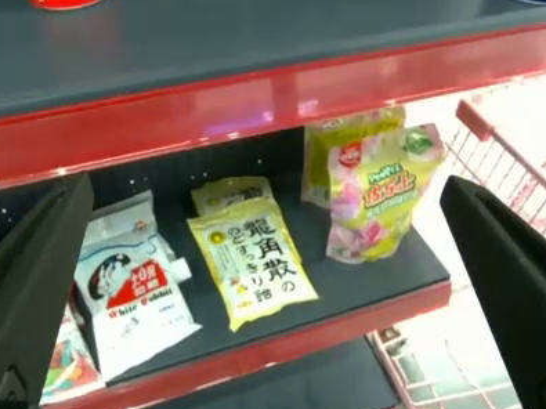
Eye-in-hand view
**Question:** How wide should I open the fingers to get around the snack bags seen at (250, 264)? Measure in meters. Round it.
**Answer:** 0.13 m

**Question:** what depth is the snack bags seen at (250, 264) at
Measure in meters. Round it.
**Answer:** 0.64 m

